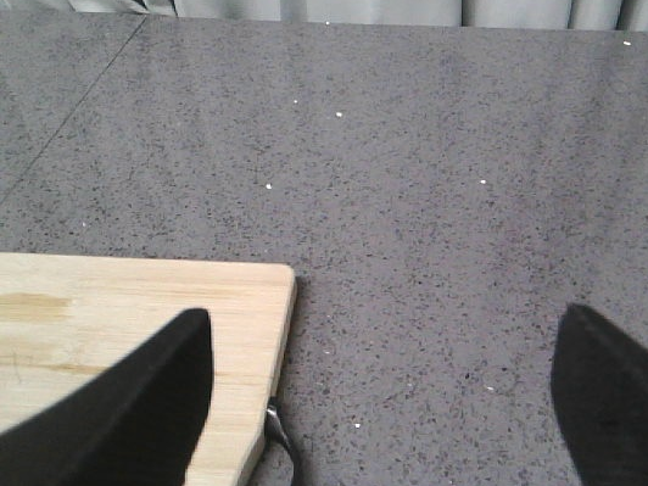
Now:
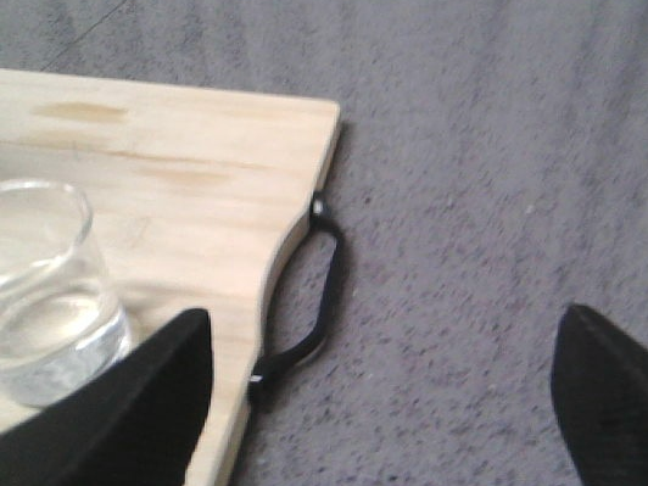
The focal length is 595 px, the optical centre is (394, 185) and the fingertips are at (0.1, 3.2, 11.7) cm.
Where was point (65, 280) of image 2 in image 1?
out of view
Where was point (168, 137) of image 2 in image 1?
[115, 336]
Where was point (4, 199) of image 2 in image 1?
out of view
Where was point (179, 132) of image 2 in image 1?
[127, 327]
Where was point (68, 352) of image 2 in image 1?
out of view
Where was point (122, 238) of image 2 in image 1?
out of view
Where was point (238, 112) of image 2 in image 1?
[187, 291]
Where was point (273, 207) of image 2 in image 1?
[225, 433]
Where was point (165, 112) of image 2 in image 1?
[110, 299]
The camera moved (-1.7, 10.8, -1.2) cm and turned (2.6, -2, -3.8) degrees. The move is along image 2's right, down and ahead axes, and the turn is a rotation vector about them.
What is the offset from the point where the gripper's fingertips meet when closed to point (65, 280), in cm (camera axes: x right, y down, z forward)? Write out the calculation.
In image 1: out of view, so can't triangulate
Depth by eye: about 17.6 cm
Right of the camera = (x - centre x) * depth / focal length = (65 - 394) * 17.6 / 595 = -9.7 cm
Down from the camera = (y - centre y) * depth / focal length = (280 - 185) * 17.6 / 595 = 2.8 cm
Offset = (right, down, depth) - fingertips = (-9.7, 2.8, 17.6) - (0.1, 3.2, 11.7) = (-9.8, -0.4, 5.9) cm
Between the fingers? no
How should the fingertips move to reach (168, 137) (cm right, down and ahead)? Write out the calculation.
In image 1: (115, 336)
Lens distortion: small
Without the rotation = (115, 336) rotated by (-2.6, 2, 3.8) degrees = (127, 344)
Shift in y = 344 - 137 = 207 px
Pixels from centre = 344 - 185 = 159 px
Depth = (focal length * move down - pixels from centre * move ahead) / shift = (595 * 10.8 - 159 * (-1.2)) / 207 = (6426 - (-190.8)) / 207 = 6616.8 / 207 = 32.0 cm
Right of the camera: about -12.0 cm
Down from the camera: about -2.6 cm
Offset = (right, down, depth) - fingertips = (-12.0, -2.6, 32.0) - (0.1, 3.2, 11.7) = (-12.1, -5.8, 20.3) cm
Between the fingers? no
